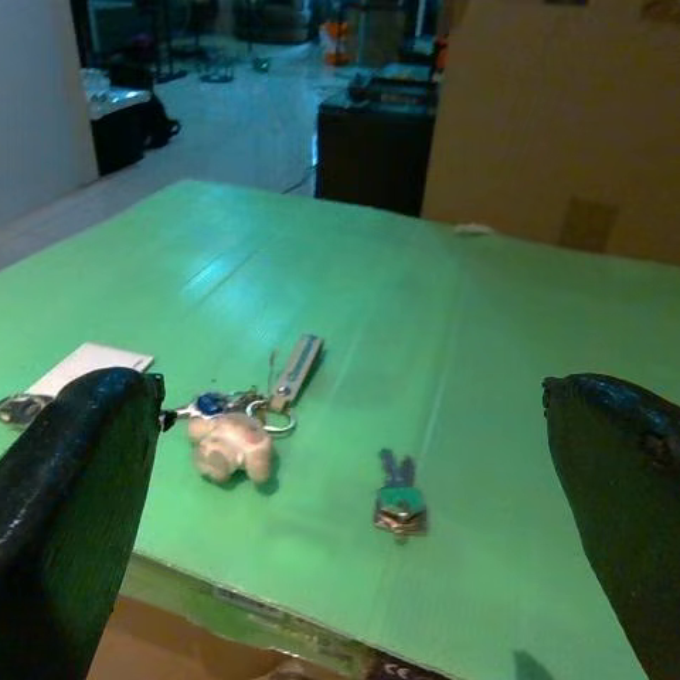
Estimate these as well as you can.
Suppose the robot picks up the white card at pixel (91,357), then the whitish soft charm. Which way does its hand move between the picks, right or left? Right
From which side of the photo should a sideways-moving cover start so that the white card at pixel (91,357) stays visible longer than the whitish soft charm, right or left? Right
